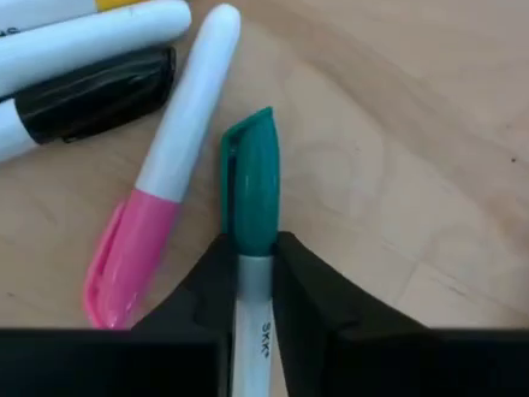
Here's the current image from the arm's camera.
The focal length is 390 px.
(1) The green cap @ [249, 140] is how far from the camera in centimetres?
Solution: About 8.9 cm
(2) What gripper opening do I need for the green cap @ [249, 140] in centimetres?
Solution: About 1.3 cm
(3) Measure the green cap @ [249, 140] for me, longest side. Measure in centimetres.
Solution: About 3.2 cm
